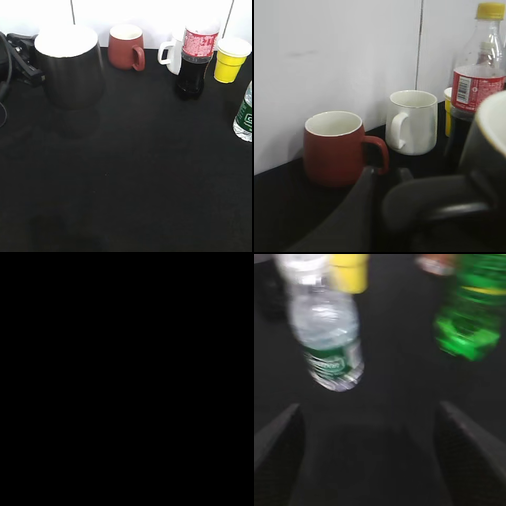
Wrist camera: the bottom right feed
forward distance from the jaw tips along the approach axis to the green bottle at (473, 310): 0.163 metres
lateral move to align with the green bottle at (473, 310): 0.107 metres to the right
